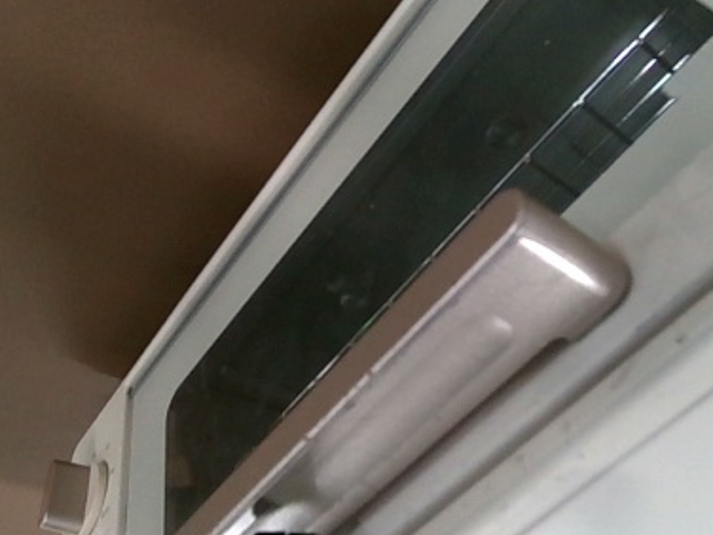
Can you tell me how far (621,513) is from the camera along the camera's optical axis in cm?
14.3

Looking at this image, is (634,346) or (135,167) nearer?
(634,346)

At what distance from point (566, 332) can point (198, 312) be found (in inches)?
8.19

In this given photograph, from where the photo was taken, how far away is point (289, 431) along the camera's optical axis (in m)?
0.147

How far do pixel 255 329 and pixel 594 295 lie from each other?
202 millimetres

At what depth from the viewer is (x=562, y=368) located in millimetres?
132

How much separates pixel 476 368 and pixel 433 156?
14.9cm

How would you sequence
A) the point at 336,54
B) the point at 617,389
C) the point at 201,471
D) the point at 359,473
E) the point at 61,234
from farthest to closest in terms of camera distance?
1. the point at 61,234
2. the point at 336,54
3. the point at 201,471
4. the point at 359,473
5. the point at 617,389

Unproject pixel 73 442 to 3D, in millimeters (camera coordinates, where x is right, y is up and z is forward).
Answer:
(-161, -100, 405)

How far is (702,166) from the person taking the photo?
0.128m

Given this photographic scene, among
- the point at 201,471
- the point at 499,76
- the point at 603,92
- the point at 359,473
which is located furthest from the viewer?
the point at 201,471

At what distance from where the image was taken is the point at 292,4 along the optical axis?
0.277 m

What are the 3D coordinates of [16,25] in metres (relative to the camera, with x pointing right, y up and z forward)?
(-0.121, 0.086, 0.262)

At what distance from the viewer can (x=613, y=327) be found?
0.417ft

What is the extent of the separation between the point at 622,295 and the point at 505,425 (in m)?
0.032

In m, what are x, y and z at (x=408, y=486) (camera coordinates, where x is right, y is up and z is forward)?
(0.011, -0.045, 0.149)

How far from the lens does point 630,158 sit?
0.476 feet

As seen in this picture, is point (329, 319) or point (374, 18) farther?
point (329, 319)

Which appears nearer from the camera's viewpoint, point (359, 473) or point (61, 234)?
point (359, 473)

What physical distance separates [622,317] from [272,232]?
175 millimetres

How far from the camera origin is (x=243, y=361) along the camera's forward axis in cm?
31.8

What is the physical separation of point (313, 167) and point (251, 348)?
0.303ft

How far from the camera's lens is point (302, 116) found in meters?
0.307
